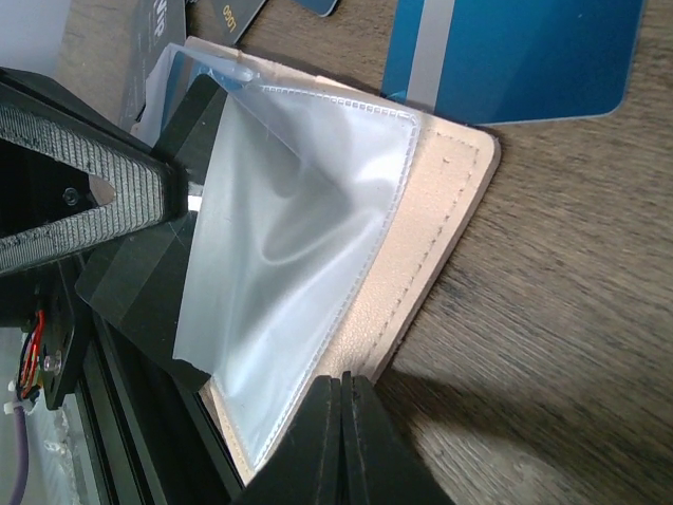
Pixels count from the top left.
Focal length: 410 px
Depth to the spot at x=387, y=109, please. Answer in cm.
I'd estimate 9.4 cm.

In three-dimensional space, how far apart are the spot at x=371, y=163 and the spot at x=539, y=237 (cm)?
That's roughly 4.0 cm.

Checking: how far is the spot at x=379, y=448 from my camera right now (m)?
0.062 m from the camera.

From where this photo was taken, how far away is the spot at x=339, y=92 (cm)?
10.3 cm, roughly.

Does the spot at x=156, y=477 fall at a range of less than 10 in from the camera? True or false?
true

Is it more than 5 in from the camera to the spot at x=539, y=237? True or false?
false

